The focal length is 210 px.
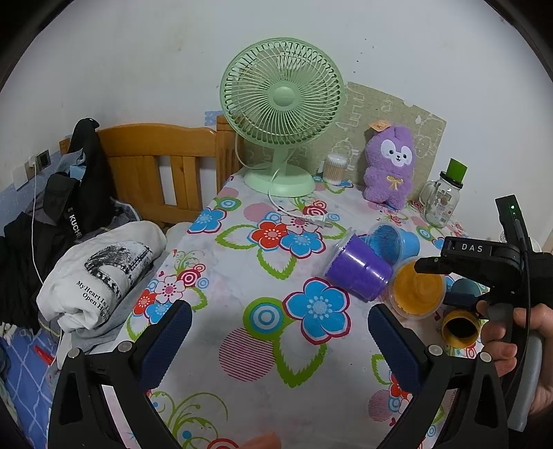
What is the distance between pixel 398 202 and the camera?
1.551 feet

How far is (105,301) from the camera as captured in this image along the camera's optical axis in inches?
10.87

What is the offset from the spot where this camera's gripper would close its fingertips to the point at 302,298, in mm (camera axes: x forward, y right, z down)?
(126, 31, 36)

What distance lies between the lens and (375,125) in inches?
17.48

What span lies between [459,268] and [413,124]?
487 mm

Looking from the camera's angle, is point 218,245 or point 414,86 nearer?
point 218,245

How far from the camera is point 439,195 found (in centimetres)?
41.5

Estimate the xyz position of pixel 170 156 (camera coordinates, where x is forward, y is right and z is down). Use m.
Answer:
(0.562, -0.334, -0.261)

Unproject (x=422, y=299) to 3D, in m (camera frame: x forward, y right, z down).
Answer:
(0.223, 0.187, 0.076)

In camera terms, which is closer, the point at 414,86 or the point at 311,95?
the point at 311,95

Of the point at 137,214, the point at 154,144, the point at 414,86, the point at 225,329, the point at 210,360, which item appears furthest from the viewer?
the point at 137,214

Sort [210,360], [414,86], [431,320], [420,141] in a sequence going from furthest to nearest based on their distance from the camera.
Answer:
[420,141] > [414,86] > [431,320] > [210,360]

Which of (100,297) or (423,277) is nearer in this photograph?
(423,277)

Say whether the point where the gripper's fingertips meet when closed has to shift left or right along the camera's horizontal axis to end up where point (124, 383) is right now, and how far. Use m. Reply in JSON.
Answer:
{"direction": "left", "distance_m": 0.050}

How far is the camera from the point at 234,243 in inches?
12.54

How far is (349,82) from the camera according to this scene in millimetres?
403

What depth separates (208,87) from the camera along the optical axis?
44.9 cm

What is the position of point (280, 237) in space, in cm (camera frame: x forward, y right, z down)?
(34.5, 0.4, -0.6)

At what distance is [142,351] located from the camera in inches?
2.42

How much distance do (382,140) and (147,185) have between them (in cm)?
75.2

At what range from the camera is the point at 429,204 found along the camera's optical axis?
44.8 centimetres

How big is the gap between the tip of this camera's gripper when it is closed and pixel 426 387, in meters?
0.10

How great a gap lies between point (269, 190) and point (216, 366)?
357 millimetres

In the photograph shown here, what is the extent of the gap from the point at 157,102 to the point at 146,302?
604 millimetres

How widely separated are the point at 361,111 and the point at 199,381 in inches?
24.56

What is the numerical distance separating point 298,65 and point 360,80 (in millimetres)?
253

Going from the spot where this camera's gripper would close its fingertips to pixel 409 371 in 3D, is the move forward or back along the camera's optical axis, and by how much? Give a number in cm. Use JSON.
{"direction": "back", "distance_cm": 7.0}
